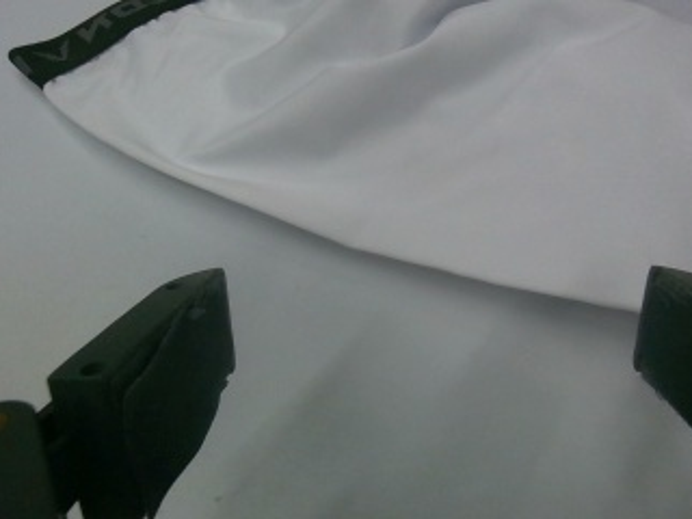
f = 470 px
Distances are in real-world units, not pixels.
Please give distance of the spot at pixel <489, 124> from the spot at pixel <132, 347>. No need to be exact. 126 mm
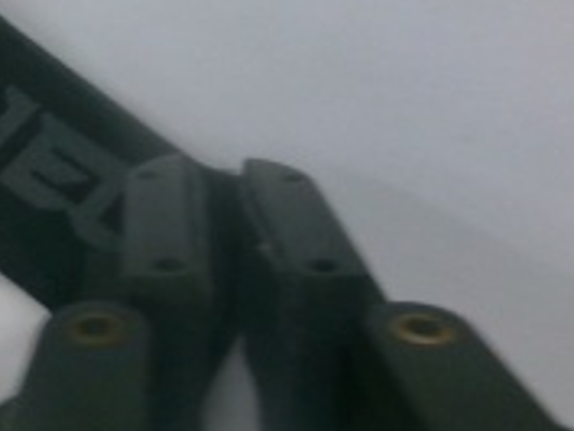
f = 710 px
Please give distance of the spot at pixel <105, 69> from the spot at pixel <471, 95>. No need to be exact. 69 mm
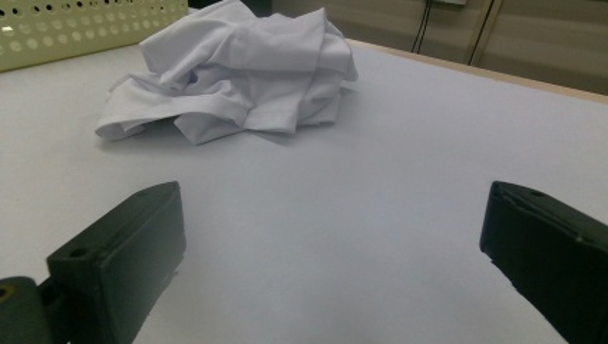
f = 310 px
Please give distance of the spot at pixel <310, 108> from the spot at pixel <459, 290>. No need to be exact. 162 mm
